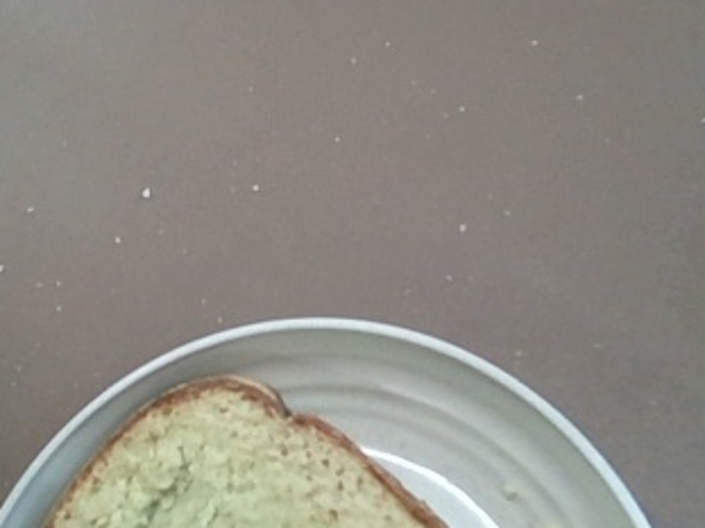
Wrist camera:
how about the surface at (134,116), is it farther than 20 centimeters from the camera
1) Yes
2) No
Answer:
1
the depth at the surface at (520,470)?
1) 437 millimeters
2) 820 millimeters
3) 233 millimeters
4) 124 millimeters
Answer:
3
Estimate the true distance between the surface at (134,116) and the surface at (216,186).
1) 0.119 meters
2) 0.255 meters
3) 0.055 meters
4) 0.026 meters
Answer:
3
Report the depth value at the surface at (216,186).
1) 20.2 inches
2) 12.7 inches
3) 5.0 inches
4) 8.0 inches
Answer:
2
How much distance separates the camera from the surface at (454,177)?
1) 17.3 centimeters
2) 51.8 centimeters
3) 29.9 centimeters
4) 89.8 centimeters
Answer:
3
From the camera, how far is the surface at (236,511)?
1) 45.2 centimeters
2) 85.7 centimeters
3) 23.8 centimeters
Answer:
3
